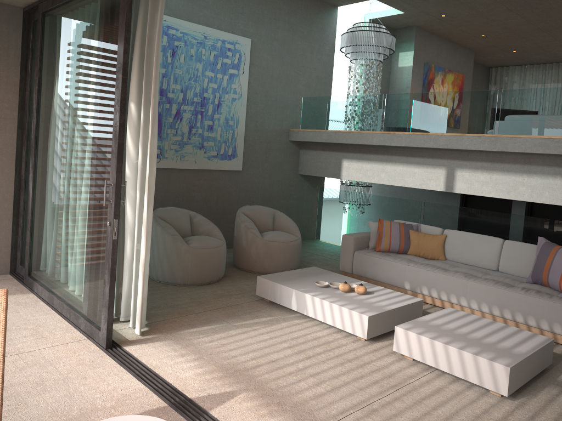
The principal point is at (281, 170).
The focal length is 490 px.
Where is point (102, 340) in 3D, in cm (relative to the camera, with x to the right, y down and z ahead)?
(-136, 130, 369)

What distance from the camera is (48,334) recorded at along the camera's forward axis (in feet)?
12.8

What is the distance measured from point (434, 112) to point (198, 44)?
342 cm

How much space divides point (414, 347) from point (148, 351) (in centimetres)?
204

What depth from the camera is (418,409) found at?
3.11 m

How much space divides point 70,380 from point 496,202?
22.2 ft

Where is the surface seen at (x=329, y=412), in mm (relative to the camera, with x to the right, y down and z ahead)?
(297, 1500, 2995)

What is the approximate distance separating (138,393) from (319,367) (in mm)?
1305

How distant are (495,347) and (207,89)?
198 inches

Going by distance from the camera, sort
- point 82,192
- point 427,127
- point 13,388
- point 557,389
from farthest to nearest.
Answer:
1. point 427,127
2. point 82,192
3. point 557,389
4. point 13,388

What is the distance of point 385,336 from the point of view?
14.3ft

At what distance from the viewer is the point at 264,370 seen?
11.5ft

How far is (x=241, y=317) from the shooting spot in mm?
4552

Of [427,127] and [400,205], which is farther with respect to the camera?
[400,205]

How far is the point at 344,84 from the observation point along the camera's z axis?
9.41m

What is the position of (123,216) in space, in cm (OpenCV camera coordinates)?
(-138, 41, 425)

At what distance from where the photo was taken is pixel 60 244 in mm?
4421

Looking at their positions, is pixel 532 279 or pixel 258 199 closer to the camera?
pixel 532 279

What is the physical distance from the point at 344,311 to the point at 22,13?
4643mm

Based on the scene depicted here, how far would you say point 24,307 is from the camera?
4463 mm

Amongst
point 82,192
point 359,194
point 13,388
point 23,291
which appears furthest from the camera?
point 359,194

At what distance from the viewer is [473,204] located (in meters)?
8.09

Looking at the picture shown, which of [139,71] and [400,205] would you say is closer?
[139,71]
